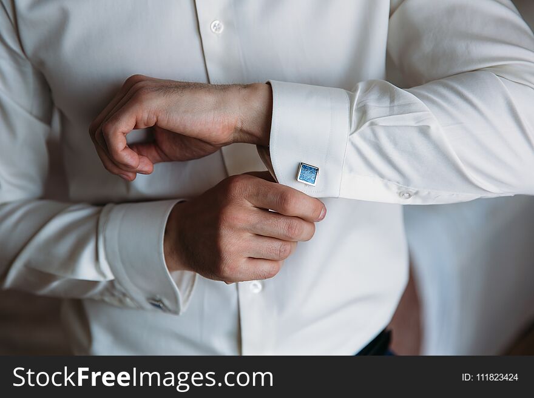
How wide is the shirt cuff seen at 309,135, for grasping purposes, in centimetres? Width-wise, the shirt cuff seen at 309,135 comes in at 6.9 centimetres.
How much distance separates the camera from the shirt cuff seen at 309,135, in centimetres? The camera sees the shirt cuff seen at 309,135 at a depth of 65.3 centimetres.
